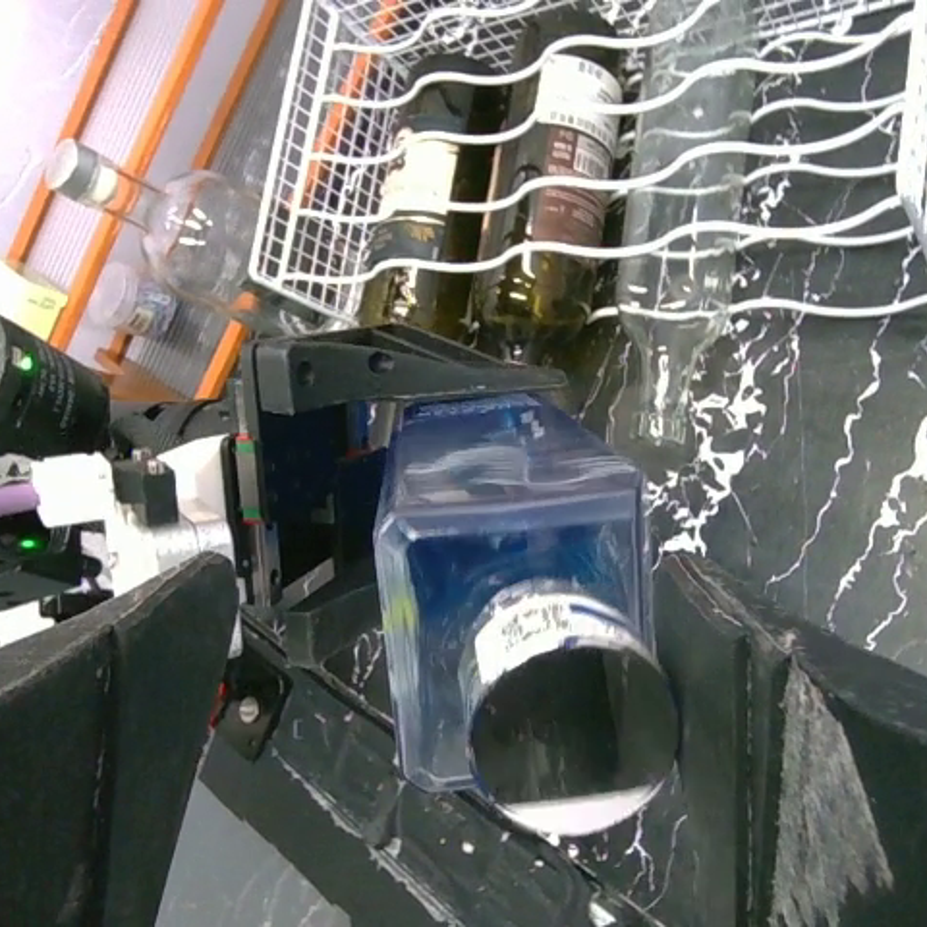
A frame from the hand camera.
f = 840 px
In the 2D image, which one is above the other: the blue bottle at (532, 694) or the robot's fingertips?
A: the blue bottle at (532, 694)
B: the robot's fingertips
B
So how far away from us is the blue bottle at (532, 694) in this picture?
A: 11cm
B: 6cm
A
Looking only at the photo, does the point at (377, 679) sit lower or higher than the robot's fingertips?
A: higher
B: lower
B
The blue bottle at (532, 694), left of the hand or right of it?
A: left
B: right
B
